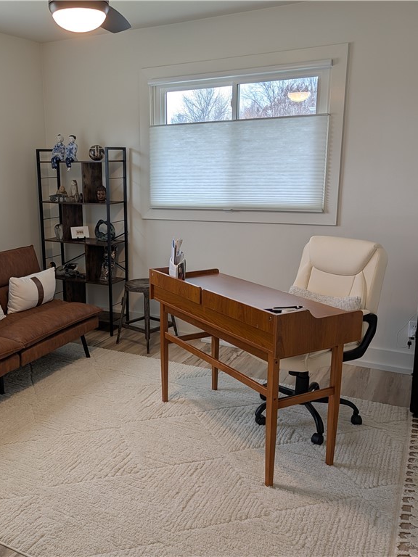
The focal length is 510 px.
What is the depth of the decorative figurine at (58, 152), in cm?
420.9
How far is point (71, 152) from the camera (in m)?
4.101
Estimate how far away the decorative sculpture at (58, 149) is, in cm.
420.9
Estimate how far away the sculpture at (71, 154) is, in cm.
414.4
